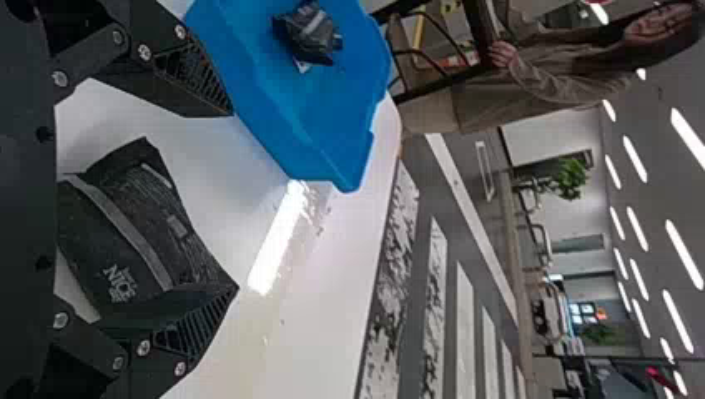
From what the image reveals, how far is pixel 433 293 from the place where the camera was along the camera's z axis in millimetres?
2879

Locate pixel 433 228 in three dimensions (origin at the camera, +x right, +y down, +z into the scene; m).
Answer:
(0.675, 0.277, 3.258)

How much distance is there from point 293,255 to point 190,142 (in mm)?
156

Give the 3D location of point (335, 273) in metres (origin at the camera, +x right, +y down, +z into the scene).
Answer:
(-0.029, 0.095, 0.452)

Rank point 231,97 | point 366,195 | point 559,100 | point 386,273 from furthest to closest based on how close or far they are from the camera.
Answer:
1. point 386,273
2. point 559,100
3. point 366,195
4. point 231,97

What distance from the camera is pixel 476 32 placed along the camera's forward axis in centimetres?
116.6

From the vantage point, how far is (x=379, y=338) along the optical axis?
2010mm

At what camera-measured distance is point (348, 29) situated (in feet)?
1.778

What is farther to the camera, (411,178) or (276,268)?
(411,178)

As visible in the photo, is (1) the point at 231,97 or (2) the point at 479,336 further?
(2) the point at 479,336

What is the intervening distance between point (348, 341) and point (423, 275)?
242.3 cm

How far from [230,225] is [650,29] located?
155.5cm

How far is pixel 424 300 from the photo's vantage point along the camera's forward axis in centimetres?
270.9

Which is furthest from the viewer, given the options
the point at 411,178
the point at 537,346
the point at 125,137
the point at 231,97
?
the point at 537,346

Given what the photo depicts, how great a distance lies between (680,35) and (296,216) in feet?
4.945

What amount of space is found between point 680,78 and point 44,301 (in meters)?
6.386

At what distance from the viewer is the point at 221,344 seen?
0.288 meters

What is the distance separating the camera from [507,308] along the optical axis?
563.0 cm

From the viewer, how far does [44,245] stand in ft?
0.306

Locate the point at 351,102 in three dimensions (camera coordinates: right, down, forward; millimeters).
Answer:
(-9, -135, 508)

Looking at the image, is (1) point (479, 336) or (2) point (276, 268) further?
(1) point (479, 336)

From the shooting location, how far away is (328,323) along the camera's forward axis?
1.365 feet

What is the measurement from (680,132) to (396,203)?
4696 mm
